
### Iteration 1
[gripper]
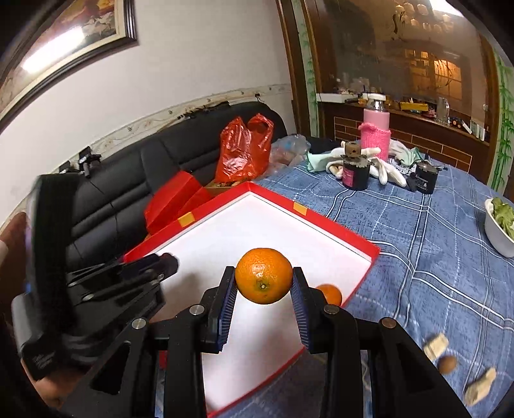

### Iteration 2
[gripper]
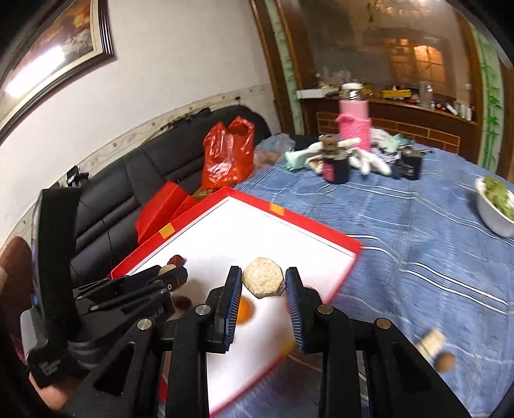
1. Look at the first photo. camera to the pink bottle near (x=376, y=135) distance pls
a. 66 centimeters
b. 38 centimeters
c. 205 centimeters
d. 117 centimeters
b.
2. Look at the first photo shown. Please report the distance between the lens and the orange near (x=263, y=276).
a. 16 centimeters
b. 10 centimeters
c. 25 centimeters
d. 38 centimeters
b.
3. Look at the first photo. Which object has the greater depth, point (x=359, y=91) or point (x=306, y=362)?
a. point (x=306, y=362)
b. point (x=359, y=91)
b.
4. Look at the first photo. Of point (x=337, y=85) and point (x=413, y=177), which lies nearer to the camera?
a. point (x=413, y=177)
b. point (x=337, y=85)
a.
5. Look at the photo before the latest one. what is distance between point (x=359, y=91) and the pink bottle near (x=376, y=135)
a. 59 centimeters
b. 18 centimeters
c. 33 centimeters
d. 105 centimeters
d.
